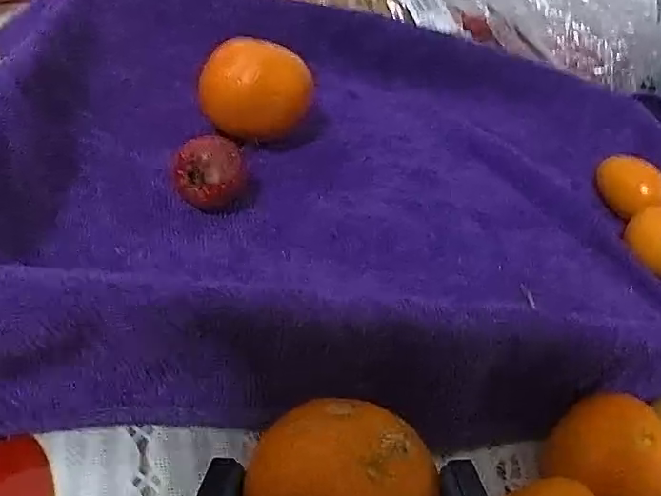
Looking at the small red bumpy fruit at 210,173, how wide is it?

About 0.9in across.

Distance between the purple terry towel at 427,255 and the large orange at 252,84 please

Close to 3.4in.

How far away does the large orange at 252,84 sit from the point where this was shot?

Looks like 7.6in.

